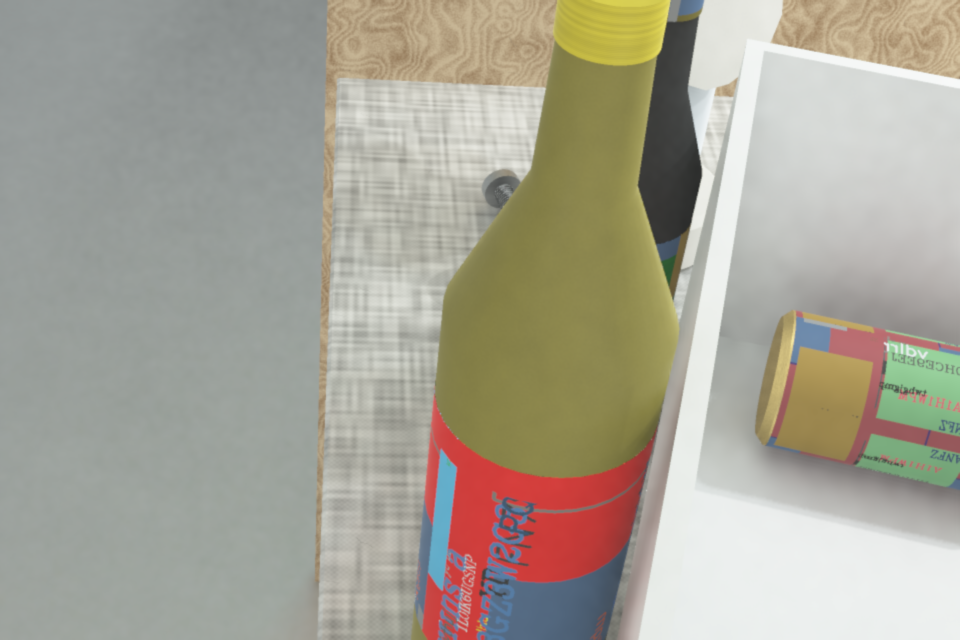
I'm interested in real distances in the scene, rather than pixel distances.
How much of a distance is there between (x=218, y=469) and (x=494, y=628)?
121.5cm

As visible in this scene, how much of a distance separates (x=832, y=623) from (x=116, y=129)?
182.4 centimetres

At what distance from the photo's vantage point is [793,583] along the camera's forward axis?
0.60 meters

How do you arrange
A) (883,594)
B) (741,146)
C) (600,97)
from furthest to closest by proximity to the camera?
(883,594) > (741,146) > (600,97)

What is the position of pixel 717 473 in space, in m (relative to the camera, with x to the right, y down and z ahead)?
(0.112, 0.073, 0.648)

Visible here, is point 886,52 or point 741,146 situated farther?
point 886,52

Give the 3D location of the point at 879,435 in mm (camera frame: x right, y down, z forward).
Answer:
(181, 52, 620)

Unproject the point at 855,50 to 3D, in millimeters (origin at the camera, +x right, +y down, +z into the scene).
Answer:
(312, -224, 1140)

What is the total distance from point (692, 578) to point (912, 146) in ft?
0.73

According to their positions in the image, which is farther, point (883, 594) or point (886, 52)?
point (886, 52)

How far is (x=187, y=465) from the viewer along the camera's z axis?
5.421 ft

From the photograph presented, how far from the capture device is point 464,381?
0.42 m

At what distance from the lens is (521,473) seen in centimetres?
43.2

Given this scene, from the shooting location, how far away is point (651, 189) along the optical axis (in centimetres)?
57.5

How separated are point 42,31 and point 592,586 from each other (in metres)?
2.18

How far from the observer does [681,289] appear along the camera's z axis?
29.92 inches

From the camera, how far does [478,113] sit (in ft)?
2.90

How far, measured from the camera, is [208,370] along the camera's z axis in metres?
1.78

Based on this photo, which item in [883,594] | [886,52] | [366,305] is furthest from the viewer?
[886,52]

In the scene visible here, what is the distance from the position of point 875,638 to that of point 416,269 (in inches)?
12.25

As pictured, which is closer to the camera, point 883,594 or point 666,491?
point 666,491

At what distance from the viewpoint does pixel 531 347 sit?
406 millimetres

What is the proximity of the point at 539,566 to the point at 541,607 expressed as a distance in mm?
22
